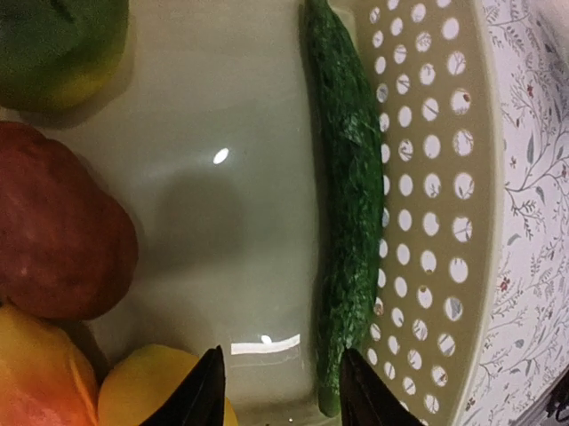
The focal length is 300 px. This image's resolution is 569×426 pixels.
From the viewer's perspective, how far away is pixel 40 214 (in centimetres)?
7.3

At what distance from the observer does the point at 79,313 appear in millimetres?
85

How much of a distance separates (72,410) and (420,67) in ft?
0.634

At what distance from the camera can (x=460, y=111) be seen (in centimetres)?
8.8

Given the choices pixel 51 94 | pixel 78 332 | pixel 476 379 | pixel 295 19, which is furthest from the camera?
pixel 476 379

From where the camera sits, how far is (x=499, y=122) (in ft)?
0.254

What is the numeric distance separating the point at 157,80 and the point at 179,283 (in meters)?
0.095

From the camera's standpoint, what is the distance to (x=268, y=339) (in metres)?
0.146

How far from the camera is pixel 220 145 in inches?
5.26

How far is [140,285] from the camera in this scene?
0.416 ft

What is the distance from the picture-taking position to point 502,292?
0.668 ft

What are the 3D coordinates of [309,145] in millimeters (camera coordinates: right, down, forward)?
(14, -31, 145)

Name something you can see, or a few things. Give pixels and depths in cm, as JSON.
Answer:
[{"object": "green cucumber", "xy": [347, 213], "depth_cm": 12.7}]

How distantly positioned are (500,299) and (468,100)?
0.674 ft

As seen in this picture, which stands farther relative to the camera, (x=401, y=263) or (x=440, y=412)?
(x=401, y=263)

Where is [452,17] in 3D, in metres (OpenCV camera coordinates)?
(0.063, -0.071, 0.085)

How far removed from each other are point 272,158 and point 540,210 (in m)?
0.262

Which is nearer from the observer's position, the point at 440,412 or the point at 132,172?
the point at 440,412
